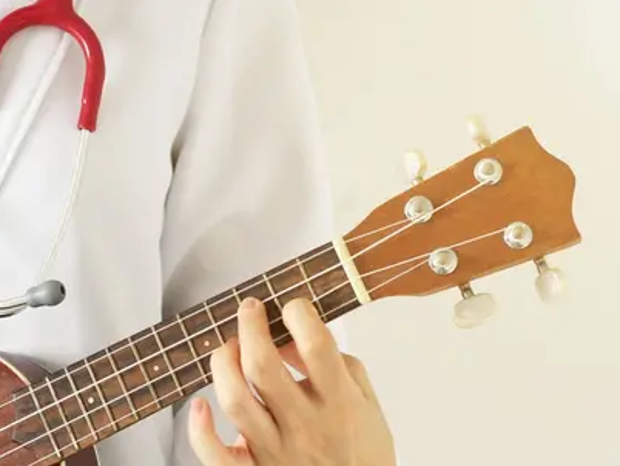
(1) From this photo, how wide is the ukulele neck at (167, 357) in inches?
Solution: 1.6
(2) At what distance from the camera does the ukulele headstock at (469, 224) appear in inches?
Solution: 32.8
(3) Quick question, how long is the ukulele neck at (167, 357) in inches?
Solution: 7.7
